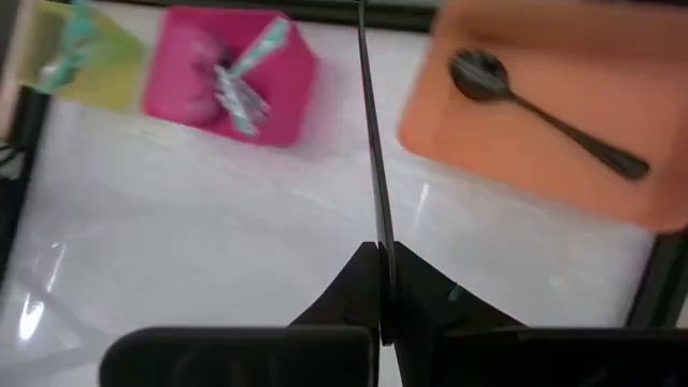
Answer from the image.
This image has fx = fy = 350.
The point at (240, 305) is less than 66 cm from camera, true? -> yes
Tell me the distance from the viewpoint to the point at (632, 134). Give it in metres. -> The point at (632, 134) sits about 0.257 m away.
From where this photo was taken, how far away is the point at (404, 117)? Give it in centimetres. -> 31.0 cm from the camera.
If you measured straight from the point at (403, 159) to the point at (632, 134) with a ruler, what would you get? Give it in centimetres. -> My estimate is 17.6 cm.
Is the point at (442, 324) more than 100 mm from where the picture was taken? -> no
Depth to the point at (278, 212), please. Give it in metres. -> I'd estimate 0.386 m.
